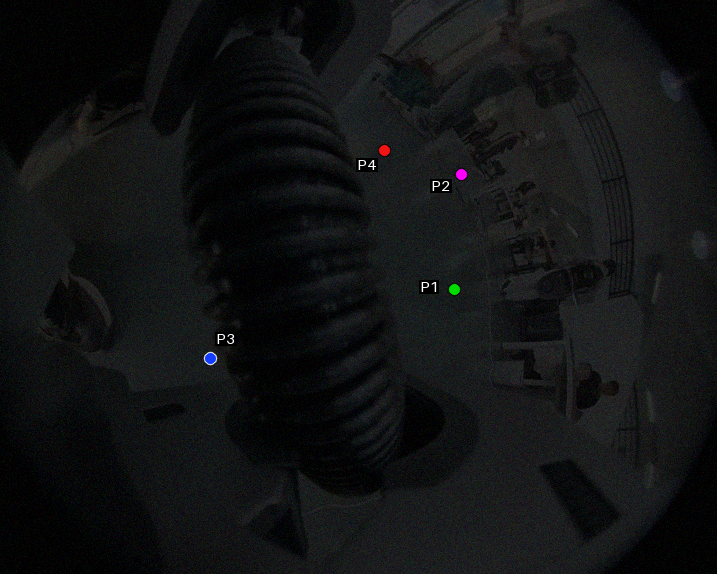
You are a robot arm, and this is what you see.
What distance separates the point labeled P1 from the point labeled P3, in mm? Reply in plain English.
Taking depth into account, the point labeled P1 and the point labeled P3 are 978 millimetres apart.
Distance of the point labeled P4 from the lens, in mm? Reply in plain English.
The range from the camera to the point labeled P4 is 690 millimetres.
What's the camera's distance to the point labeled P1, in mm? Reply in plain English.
Judging by eye, the point labeled P1 is 812 millimetres from the camera.
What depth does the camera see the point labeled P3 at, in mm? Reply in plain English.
The depth of the point labeled P3 is 248 millimetres.
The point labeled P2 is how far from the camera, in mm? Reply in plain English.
The distance from the camera to the point labeled P2 is 1561 millimetres.
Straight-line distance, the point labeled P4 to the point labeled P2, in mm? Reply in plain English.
Straight-line distance, the point labeled P4 to the point labeled P2: 1499 millimetres.
